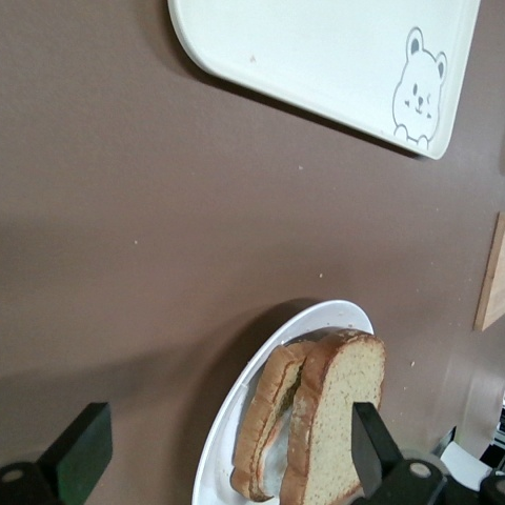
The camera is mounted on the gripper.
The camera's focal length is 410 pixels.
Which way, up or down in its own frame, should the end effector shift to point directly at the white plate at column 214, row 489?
Down.

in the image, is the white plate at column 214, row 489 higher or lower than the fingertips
Lower.

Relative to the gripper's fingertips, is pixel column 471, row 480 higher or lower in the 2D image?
Lower.

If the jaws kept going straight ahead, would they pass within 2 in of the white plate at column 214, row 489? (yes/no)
No.

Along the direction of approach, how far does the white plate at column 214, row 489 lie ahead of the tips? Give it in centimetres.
Roughly 11.1 cm.

